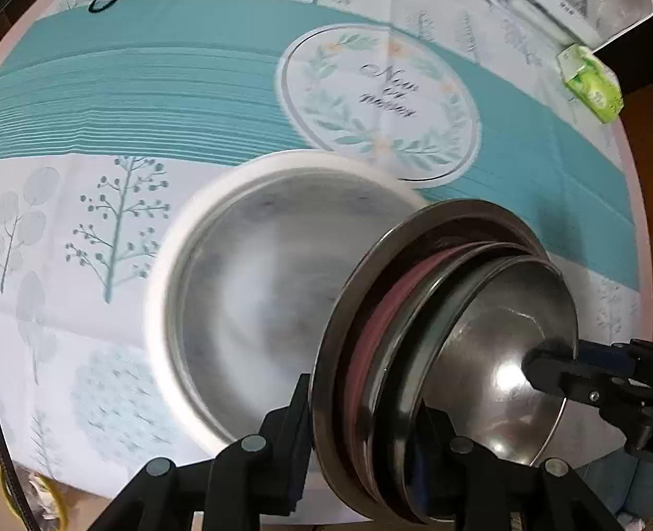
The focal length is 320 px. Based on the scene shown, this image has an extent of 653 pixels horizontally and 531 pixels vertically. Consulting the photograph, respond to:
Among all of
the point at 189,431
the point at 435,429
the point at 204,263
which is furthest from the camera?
the point at 204,263

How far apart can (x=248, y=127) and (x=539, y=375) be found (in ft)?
0.80

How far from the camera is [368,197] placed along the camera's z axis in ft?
0.71

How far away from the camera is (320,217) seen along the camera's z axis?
21.9 centimetres

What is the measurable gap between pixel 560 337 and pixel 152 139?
286mm

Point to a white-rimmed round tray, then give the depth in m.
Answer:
(230, 284), 0.199 m

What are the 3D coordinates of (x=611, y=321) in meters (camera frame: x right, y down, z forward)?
(0.382, 0.062, 0.299)

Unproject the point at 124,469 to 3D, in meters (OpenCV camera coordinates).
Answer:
(-0.147, 0.135, 0.157)

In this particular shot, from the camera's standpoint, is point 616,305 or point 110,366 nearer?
point 110,366

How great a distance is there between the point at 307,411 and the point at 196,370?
0.12 metres

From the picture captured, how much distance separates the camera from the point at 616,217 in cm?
34.2

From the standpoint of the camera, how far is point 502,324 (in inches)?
4.96

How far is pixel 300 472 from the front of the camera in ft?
0.23

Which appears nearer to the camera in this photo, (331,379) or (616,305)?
(331,379)

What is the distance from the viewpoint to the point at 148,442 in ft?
0.55

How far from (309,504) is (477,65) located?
1.568 feet

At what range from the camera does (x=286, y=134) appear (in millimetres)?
228

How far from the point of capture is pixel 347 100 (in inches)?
9.69
